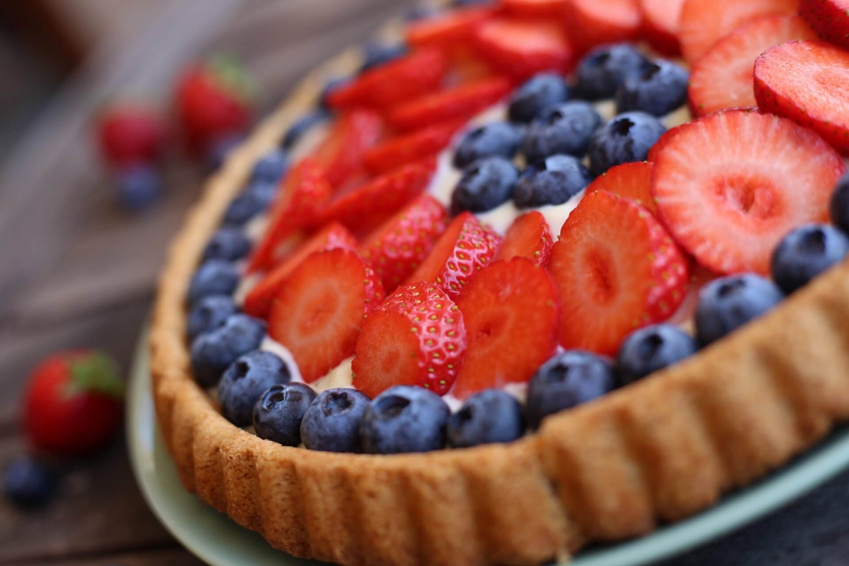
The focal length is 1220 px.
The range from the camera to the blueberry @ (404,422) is 0.212 meters.
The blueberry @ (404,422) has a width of 0.016 meters.
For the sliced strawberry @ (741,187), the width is 0.033 meters.
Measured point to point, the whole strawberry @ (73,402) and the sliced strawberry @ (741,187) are 0.179 meters apart.
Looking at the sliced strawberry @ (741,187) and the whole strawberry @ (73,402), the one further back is the whole strawberry.
